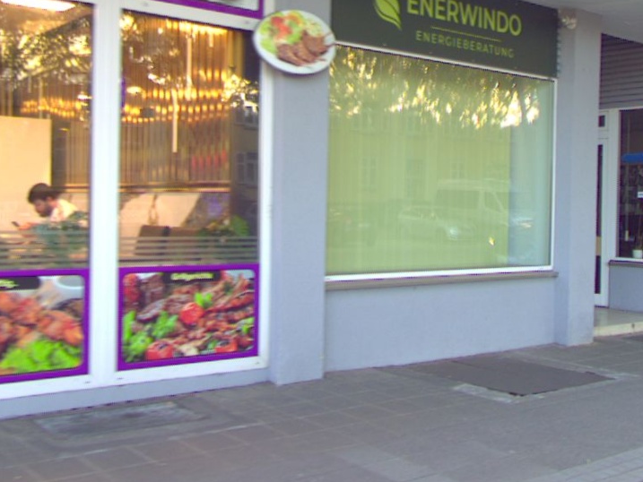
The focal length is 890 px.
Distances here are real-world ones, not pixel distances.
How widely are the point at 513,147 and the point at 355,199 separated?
229cm

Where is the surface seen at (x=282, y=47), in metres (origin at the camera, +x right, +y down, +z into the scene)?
(-0.27, -1.31, 6.19)

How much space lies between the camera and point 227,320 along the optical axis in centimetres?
633

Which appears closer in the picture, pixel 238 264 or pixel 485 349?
pixel 238 264

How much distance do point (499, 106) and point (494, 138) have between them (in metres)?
0.33

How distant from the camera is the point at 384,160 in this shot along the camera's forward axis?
8041 millimetres

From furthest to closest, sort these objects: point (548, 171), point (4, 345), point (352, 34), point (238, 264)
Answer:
1. point (548, 171)
2. point (352, 34)
3. point (238, 264)
4. point (4, 345)

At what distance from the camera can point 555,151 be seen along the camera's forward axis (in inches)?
348

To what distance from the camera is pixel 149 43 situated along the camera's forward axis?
790cm

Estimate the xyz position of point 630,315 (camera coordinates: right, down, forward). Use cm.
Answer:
(337, 78, 991)

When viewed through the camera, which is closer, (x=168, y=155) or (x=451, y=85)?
(x=168, y=155)

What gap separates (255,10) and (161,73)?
1.70m

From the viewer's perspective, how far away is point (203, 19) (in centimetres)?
604

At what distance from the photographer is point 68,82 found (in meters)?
9.38

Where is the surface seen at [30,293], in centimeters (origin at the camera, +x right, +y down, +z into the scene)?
(-177, 31, 538)

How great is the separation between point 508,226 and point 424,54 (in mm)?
2280

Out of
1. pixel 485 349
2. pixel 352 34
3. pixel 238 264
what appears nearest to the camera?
pixel 238 264

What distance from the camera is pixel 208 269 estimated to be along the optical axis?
618 centimetres

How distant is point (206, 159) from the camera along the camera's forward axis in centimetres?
720

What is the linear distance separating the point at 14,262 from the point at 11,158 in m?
4.23

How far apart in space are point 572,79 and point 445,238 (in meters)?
1.94

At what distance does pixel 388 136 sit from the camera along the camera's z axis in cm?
807

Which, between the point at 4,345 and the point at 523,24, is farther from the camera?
the point at 523,24
